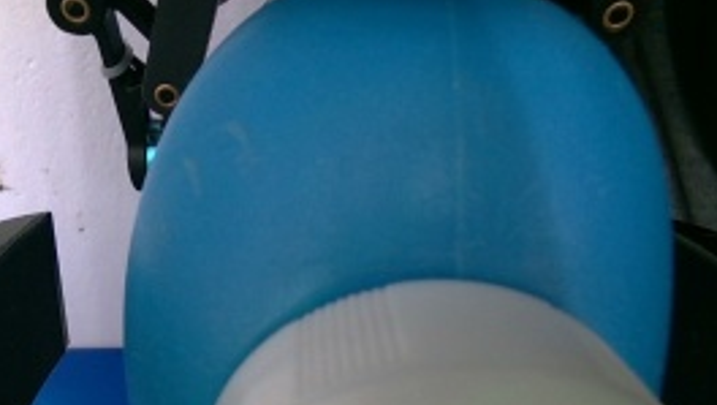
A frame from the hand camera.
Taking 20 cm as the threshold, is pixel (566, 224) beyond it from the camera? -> Nope
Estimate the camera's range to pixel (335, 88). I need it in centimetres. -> 6.3 cm
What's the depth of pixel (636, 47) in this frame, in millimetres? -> 375 mm
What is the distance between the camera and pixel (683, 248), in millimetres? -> 89 mm
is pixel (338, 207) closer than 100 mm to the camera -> Yep
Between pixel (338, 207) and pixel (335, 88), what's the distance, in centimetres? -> 1.3 cm
